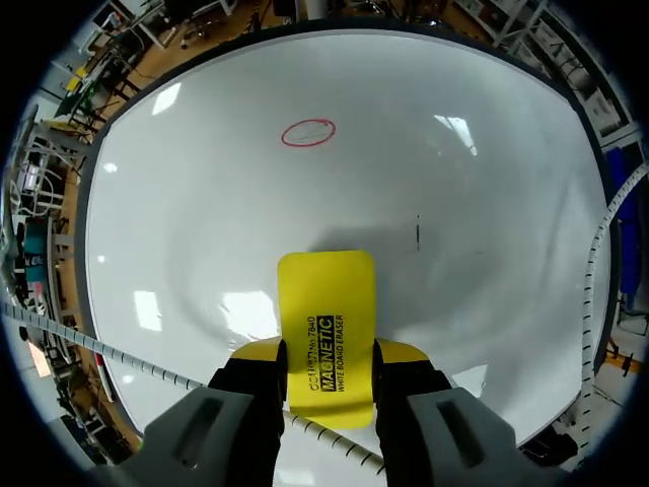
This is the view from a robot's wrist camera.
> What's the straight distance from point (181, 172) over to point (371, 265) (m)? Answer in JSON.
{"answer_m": 0.182}
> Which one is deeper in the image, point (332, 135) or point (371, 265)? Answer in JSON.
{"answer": "point (332, 135)"}
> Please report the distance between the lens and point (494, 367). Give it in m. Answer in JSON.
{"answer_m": 0.126}
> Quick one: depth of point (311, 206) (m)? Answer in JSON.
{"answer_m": 0.142}
